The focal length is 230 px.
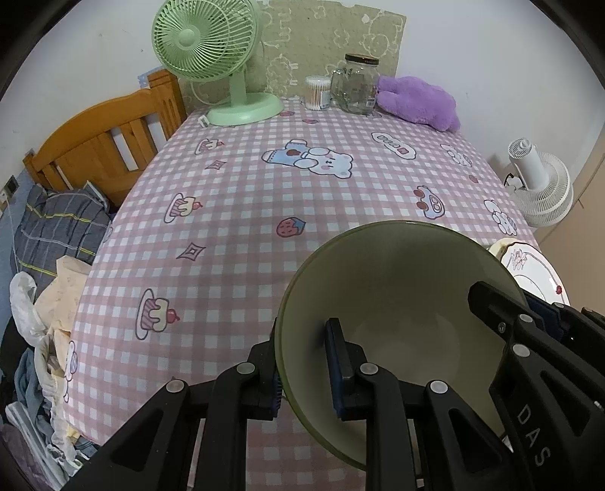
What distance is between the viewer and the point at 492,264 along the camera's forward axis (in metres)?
0.100

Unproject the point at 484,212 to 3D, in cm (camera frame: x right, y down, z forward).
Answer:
(28.7, -8.2, 28.3)

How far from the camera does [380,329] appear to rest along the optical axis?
14.2 cm

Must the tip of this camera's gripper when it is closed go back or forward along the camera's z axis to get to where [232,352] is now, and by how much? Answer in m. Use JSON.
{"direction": "forward", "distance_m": 0.048}

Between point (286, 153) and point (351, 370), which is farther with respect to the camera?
point (286, 153)

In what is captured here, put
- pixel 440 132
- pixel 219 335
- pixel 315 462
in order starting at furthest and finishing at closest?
pixel 440 132
pixel 219 335
pixel 315 462

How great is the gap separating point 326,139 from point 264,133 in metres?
0.110

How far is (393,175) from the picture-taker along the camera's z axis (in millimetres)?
307

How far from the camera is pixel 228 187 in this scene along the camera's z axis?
28.2 cm

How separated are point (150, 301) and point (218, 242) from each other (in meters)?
0.097

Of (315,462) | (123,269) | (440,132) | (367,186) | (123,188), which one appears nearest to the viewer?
(315,462)

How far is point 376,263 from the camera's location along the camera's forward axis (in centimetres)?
13.2

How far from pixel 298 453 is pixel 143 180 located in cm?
41.7

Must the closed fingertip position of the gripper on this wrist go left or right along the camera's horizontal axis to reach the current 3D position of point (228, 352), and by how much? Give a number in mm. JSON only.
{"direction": "left", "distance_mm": 64}

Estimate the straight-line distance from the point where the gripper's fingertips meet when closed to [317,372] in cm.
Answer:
3.2

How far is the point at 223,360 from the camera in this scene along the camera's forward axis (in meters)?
0.174

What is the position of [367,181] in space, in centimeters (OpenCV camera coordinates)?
(8.5, -11.3, 29.6)

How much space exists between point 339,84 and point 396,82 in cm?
15.4

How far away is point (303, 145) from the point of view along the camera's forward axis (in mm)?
339

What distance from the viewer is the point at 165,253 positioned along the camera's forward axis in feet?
0.743

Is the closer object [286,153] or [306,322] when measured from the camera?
[306,322]

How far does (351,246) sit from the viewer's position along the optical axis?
0.123 metres

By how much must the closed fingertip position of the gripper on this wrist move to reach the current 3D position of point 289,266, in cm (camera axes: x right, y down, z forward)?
(-1.5, -3.3, 9.2)

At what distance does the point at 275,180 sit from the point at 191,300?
18.3 centimetres

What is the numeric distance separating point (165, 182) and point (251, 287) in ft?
0.764

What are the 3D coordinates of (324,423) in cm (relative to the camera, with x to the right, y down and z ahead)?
(0.8, 6.6, 8.0)

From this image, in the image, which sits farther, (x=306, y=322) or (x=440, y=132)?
(x=440, y=132)
